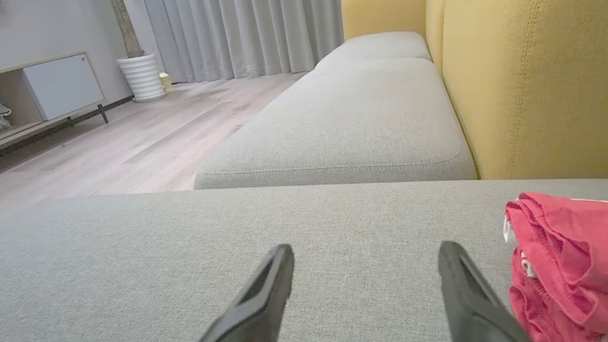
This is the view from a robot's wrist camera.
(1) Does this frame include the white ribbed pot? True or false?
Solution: True.
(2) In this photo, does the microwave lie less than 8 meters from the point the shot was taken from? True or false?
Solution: This photo doesn't show any microwave.
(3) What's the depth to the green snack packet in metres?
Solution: The camera can't see the green snack packet from here.
